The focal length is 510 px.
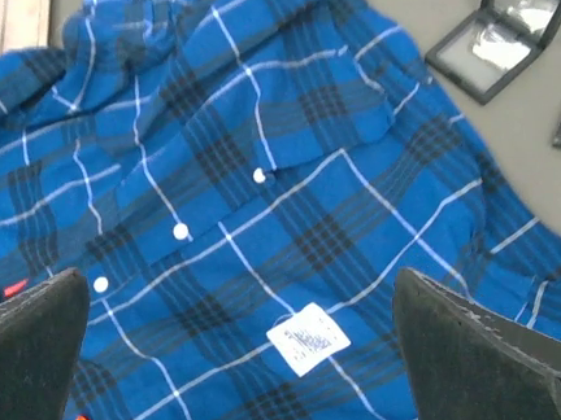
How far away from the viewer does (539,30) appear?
1.486 ft

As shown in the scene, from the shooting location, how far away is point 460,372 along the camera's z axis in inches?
4.16

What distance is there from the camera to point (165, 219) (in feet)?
1.493

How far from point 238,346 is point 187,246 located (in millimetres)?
101

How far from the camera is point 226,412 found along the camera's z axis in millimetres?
394

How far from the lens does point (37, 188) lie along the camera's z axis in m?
0.486

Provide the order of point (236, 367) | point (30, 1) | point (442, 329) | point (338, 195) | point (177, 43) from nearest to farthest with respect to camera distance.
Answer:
point (442, 329) < point (236, 367) < point (338, 195) < point (177, 43) < point (30, 1)

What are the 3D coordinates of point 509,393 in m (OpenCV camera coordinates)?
(0.038, 0.031, 0.087)

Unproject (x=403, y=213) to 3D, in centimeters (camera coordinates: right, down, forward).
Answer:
(9.8, 0.3, 41.7)

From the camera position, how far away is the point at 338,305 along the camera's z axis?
0.408 meters

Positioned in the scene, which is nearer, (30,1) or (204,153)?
(204,153)

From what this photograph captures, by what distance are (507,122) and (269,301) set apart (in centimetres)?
25.4

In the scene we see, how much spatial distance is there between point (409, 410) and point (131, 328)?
22.6cm

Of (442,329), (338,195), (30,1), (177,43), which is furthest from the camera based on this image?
(30,1)

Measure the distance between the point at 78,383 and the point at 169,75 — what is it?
0.285 meters

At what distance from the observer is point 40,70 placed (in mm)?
496

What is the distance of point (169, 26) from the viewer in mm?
519

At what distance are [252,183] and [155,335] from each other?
0.155m

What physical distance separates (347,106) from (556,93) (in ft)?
0.583

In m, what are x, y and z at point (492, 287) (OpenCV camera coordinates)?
(0.160, 0.058, 0.393)

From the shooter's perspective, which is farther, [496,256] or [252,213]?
[252,213]

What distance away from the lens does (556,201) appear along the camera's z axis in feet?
1.373

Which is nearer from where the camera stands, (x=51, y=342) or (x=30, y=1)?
(x=51, y=342)
